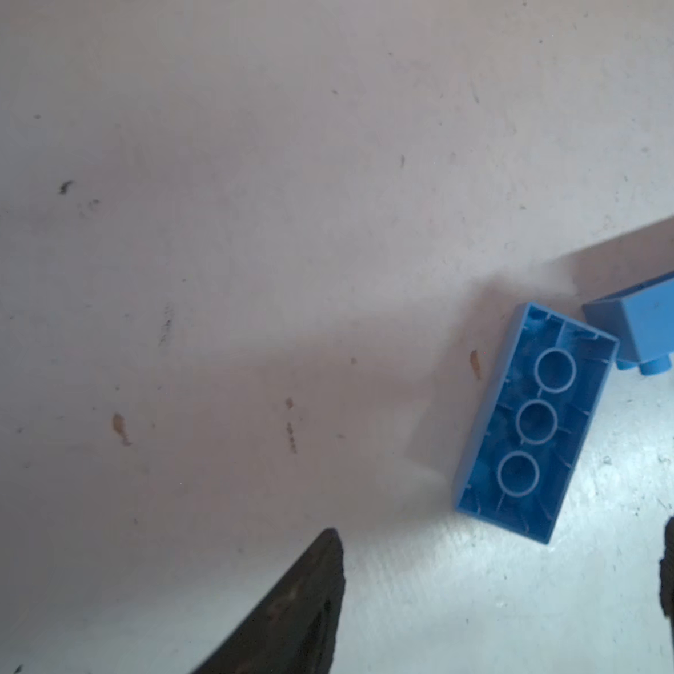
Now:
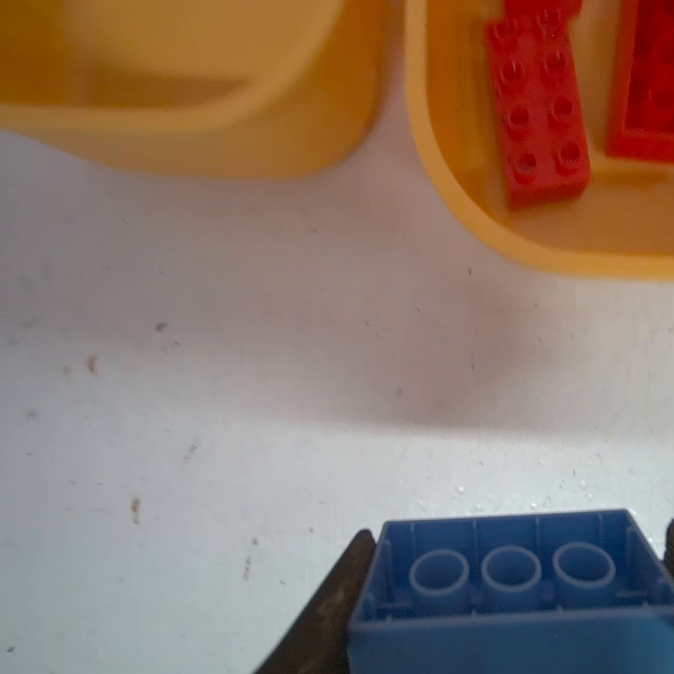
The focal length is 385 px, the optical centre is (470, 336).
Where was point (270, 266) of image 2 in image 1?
[185, 61]
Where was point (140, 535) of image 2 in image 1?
[139, 456]
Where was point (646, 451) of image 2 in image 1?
out of view
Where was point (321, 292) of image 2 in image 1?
[262, 73]
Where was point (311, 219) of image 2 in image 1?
out of view
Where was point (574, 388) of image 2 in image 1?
[595, 84]
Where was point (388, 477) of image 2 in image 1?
[422, 264]
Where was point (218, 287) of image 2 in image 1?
[125, 110]
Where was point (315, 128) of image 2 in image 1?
out of view
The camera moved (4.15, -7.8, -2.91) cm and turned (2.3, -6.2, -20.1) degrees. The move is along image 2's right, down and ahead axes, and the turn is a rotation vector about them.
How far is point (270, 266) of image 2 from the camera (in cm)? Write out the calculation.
In image 1: (185, 61)
Lens distortion: small, but non-square pixels can throw off triangulation
Depth ≈ 17.1 cm
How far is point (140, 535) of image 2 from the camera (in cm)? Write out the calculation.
In image 1: (139, 456)
Lens distortion: small, but non-square pixels can throw off triangulation
Depth ≈ 17.1 cm
